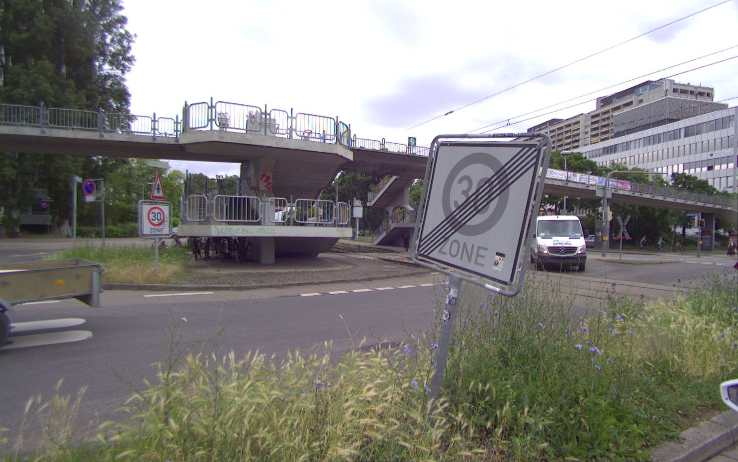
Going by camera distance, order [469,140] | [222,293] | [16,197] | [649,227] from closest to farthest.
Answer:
1. [469,140]
2. [222,293]
3. [16,197]
4. [649,227]

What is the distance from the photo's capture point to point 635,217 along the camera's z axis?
54.1 metres

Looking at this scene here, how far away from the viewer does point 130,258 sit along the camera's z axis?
449 inches

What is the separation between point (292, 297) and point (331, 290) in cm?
115

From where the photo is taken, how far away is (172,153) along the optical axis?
20472 millimetres

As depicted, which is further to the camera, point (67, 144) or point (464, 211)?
point (67, 144)

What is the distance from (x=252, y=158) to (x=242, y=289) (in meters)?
8.67

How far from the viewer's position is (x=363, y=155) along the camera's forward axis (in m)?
23.5

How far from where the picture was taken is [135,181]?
7494 centimetres

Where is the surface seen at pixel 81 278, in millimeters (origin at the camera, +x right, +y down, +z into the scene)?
(-3778, 564, 4924)

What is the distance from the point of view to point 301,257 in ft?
53.5

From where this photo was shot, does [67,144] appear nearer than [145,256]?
No

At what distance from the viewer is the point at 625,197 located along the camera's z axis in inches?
1522

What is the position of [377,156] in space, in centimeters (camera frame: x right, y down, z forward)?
(36, -467, 2398)

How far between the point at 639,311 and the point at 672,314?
1240 mm

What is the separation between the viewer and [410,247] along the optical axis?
2.84 m

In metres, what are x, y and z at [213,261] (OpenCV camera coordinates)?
(-5.79, 1.00, 13.85)

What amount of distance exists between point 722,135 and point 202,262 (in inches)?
3928

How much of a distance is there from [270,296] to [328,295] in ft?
4.17

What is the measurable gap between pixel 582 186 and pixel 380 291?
32.1 m

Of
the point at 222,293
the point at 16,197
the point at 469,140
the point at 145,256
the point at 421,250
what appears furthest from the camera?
the point at 16,197

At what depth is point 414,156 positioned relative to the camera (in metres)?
24.7

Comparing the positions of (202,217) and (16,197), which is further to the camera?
(16,197)
